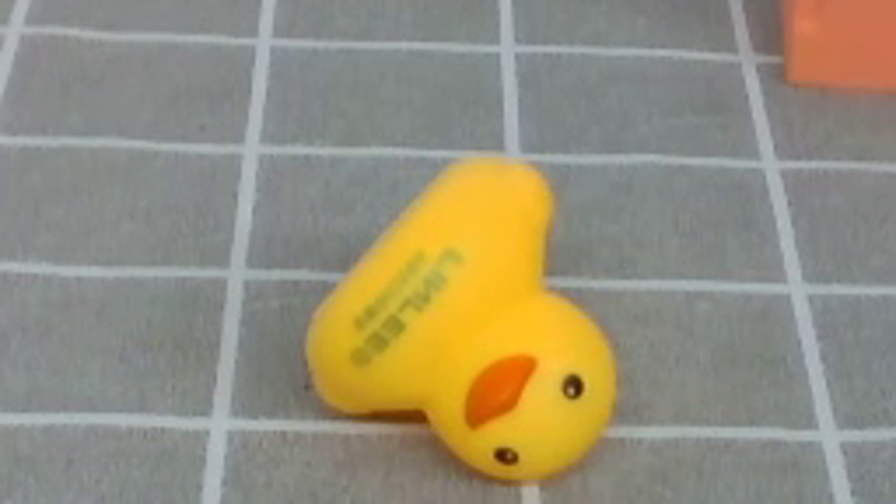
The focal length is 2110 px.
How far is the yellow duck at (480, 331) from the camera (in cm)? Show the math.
Physical size ≈ 4.4 cm
Edge pixels: (380, 242), (597, 435)
Apparent size = √((597 − 380)² + (435 − 242)²) = 290 px
Distance from the camera = focal length × physical size / apparent size = 2110 × 4.4 / 290 = 32.0 cm
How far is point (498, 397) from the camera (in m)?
0.314
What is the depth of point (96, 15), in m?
0.433
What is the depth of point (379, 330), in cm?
31.3
